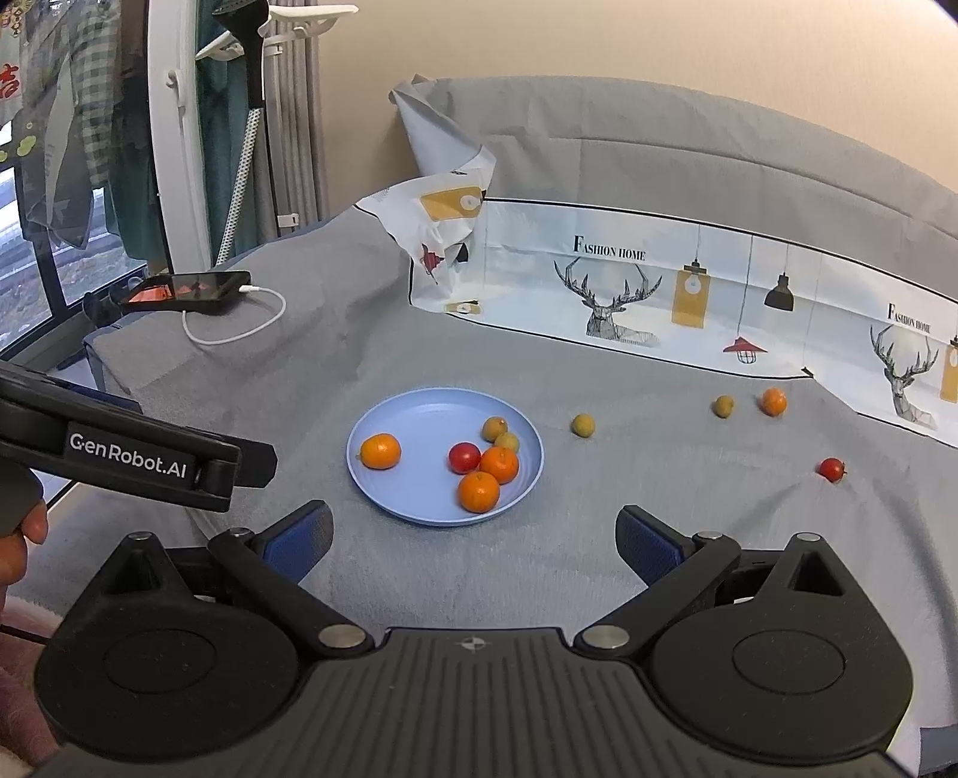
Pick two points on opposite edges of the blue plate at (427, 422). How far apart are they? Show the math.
Physical span ~ 19.2 cm
Edges: (346, 457), (543, 457)
Span in pixels = 543 - 346 = 197 px
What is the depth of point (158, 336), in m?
0.35
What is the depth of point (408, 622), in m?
0.31
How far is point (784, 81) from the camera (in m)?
0.54
